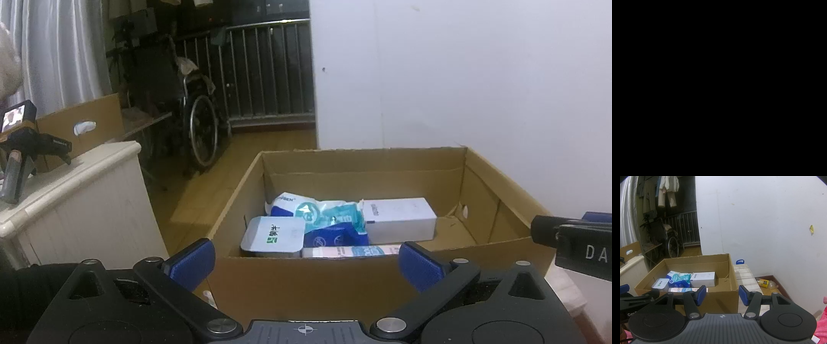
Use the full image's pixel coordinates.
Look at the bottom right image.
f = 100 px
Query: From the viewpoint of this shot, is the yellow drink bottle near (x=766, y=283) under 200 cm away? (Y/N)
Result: Y
